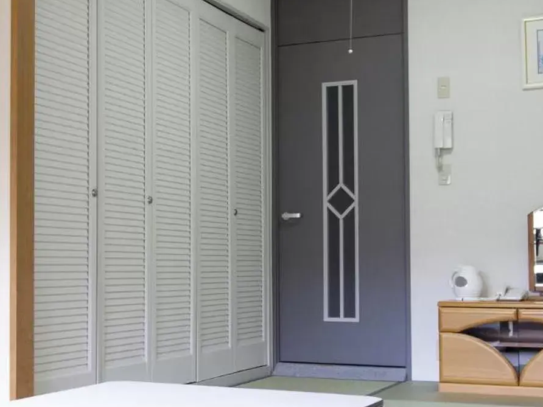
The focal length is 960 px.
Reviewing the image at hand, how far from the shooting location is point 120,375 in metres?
4.76

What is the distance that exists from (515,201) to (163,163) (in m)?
2.34

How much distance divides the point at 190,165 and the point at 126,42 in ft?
3.07

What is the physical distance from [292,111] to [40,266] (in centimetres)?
296

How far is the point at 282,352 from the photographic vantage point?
6.71 metres

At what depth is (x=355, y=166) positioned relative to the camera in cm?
660

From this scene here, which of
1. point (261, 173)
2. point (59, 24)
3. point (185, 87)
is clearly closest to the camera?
point (59, 24)

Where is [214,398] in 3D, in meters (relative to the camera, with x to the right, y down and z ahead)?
(-0.15, 0.51, 2.49)

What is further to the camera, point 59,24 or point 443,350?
point 443,350

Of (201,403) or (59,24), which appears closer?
(201,403)

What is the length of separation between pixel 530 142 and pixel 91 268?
307cm

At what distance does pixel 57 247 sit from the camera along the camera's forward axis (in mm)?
4308

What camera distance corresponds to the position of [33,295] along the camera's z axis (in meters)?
3.91

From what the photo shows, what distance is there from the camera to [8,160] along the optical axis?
3.86m

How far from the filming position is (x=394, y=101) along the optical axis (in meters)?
6.53

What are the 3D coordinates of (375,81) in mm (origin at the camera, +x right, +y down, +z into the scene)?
(684, -808, 6571)

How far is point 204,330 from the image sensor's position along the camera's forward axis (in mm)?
5691

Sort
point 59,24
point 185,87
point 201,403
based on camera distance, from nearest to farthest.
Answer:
point 201,403 < point 59,24 < point 185,87

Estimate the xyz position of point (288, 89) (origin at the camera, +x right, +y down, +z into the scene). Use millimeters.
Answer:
(113, -787, 6758)

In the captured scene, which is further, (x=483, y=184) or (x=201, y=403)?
(x=483, y=184)

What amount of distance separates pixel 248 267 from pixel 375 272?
861 millimetres

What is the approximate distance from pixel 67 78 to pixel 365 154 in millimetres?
2680

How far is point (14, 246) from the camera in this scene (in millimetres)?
3808
